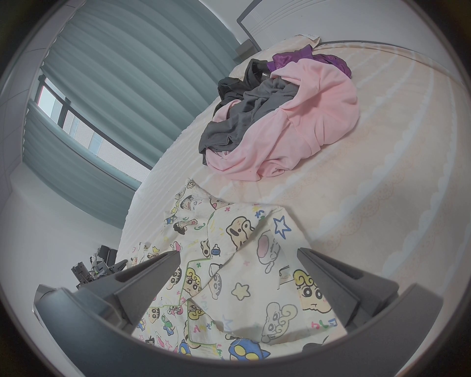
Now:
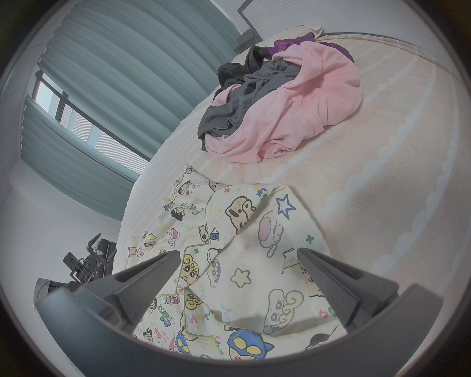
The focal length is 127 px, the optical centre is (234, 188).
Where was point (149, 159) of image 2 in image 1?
[150, 167]
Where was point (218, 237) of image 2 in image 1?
[220, 253]
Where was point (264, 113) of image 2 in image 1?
[263, 134]
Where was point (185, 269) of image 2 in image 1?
[188, 282]
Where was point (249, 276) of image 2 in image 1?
[248, 289]
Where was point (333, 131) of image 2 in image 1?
[329, 150]
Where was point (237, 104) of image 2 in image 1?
[237, 121]
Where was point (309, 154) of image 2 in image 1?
[306, 174]
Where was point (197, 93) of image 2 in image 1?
[197, 102]
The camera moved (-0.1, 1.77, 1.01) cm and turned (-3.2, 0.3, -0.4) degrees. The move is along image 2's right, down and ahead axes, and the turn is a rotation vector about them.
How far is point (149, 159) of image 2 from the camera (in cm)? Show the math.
Same point in image 1: (150, 167)
Lens distortion: too large to triangulate
Depth ≈ 149.8 cm
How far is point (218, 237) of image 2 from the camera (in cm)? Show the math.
Same point in image 1: (220, 253)
Lens distortion: small
With the camera's turn undone = (220, 253) rotated by (3.2, -0.3, 0.4) degrees = (219, 244)
Disparity in y = 244 − 237 = 7 px, too small to triangulate
Depth ≈ 16.8 cm
